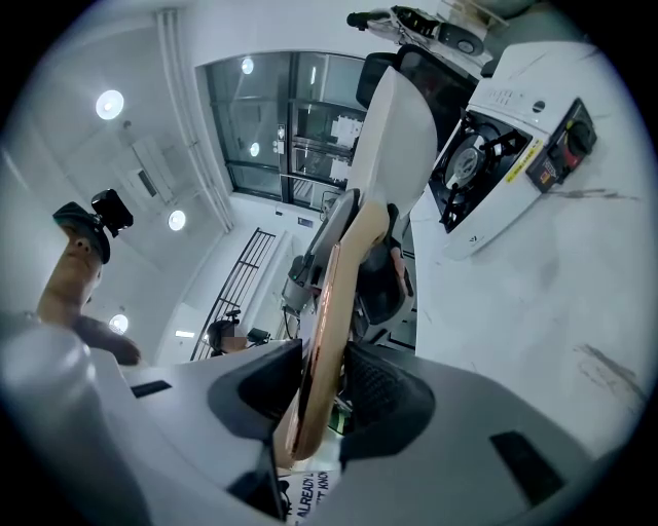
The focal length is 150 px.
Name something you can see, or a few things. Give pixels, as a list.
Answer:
- handle [327, 308]
- stove [495, 154]

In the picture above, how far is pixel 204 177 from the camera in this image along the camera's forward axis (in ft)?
9.703

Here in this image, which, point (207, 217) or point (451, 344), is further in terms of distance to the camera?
point (207, 217)

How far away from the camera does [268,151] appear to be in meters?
2.920

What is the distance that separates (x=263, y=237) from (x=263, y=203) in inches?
48.19

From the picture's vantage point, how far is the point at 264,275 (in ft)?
13.481

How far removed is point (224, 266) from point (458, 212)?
5.096m

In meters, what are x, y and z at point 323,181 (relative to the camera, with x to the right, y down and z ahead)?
(-0.051, -1.874, 3.236)

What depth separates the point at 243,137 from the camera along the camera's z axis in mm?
2663

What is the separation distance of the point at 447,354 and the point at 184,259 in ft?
17.642

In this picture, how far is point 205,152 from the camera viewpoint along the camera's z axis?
2616 millimetres

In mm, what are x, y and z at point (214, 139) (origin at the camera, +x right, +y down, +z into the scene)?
(-2558, -2894, 2521)

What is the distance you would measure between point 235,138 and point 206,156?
858mm

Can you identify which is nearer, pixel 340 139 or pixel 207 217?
pixel 340 139

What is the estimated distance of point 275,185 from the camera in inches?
146.71

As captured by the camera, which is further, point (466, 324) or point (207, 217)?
point (207, 217)

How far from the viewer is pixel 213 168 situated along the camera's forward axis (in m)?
3.023

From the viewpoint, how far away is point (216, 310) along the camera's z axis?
3.693m
